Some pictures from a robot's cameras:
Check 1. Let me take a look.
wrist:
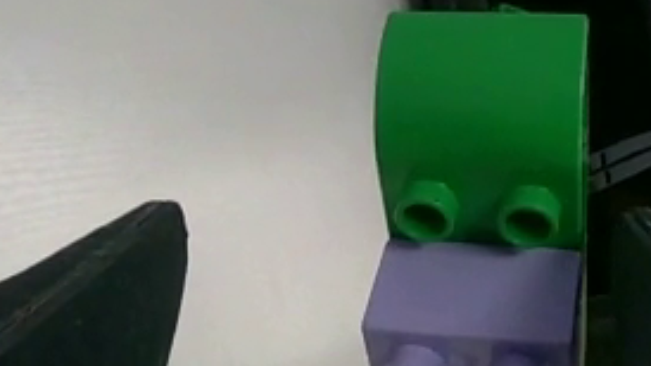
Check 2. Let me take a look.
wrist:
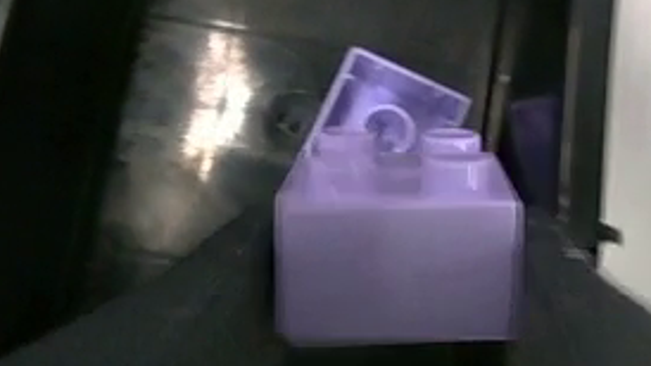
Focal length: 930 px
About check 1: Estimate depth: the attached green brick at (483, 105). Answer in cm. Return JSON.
{"answer_cm": 13.6}

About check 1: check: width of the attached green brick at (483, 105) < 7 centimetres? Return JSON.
{"answer": true}

